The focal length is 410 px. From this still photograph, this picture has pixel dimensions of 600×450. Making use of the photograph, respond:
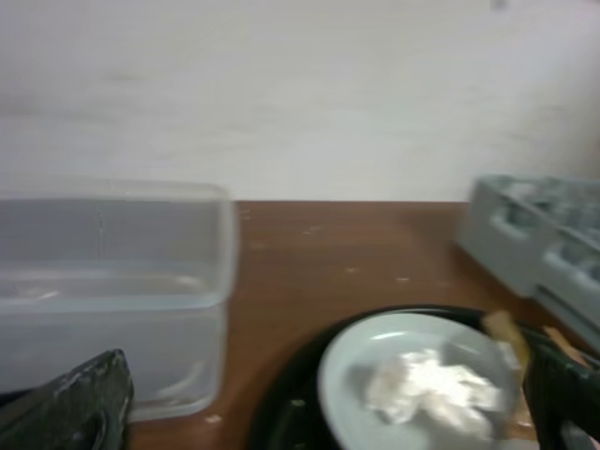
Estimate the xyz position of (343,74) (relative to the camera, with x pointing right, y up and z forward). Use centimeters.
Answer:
(6.4, 22.1, 59.2)

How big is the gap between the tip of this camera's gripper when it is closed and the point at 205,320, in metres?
0.18

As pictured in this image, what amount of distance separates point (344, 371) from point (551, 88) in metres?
0.66

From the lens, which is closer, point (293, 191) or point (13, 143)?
point (13, 143)

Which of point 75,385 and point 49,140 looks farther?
point 49,140

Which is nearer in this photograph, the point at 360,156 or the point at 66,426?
the point at 66,426

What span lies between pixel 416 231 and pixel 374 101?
0.695ft

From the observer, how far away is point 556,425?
80 mm

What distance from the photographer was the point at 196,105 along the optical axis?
56.6 centimetres

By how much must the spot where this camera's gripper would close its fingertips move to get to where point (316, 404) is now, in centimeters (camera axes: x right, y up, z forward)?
(0.7, -10.3, 21.4)

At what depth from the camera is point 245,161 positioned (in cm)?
61.9

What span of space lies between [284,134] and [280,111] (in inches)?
1.34

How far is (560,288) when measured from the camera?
16.97 inches

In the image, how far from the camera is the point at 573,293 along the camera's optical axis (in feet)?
1.37

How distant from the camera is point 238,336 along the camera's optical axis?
37.3 cm

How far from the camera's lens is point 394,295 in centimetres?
45.6

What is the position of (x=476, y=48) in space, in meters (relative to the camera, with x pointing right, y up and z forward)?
(0.281, 0.281, 0.622)

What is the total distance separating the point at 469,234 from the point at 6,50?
62.8 centimetres

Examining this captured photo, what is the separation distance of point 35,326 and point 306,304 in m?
0.25

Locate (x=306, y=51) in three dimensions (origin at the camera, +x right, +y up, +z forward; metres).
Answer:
(0.011, 0.242, 0.566)

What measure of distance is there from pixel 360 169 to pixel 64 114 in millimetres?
424

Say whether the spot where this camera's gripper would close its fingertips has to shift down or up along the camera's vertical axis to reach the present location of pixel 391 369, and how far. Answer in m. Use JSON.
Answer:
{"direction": "down", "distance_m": 0.076}

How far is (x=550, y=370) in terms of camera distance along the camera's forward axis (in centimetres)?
8.1

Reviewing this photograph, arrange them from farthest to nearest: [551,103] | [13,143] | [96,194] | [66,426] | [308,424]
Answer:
[551,103], [13,143], [96,194], [308,424], [66,426]

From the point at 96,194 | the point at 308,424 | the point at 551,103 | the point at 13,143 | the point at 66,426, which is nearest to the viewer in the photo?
the point at 66,426

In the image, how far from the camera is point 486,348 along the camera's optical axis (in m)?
0.36

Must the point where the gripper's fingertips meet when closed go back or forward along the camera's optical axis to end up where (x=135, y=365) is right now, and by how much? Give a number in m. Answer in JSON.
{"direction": "forward", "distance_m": 0.171}
